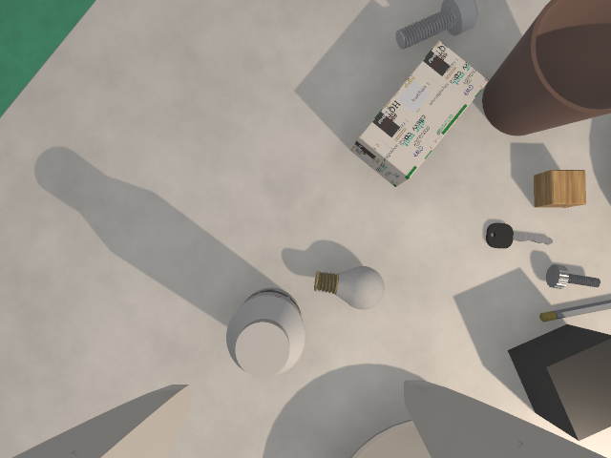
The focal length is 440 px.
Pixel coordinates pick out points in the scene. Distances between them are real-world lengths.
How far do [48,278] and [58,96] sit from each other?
151mm

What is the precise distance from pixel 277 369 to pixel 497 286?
0.220 m

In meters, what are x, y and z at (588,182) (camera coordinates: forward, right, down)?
(0.381, 0.240, -0.039)

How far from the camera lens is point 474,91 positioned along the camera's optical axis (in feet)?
1.099

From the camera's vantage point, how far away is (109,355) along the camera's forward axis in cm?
35.7

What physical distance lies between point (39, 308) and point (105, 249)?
7.1 centimetres

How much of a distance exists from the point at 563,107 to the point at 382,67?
0.149m

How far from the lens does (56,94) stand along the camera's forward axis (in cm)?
36.7

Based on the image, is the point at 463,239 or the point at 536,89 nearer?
the point at 536,89

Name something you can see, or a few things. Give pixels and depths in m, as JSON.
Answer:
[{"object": "box", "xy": [419, 114], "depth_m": 0.332}, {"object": "bulb", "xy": [353, 286], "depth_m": 0.337}, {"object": "cup", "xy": [576, 65], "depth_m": 0.346}, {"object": "key", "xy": [508, 236], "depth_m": 0.372}, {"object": "bolt", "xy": [562, 277], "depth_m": 0.356}, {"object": "bottle", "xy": [265, 334], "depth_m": 0.244}]

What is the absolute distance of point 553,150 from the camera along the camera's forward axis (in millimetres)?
381

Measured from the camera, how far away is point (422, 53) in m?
0.382

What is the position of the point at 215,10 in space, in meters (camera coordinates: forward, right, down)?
(0.376, -0.077, -0.186)

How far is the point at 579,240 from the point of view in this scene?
14.88 inches

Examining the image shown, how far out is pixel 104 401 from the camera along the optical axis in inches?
13.96

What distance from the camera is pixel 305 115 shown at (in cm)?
37.4

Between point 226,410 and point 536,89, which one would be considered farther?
point 226,410
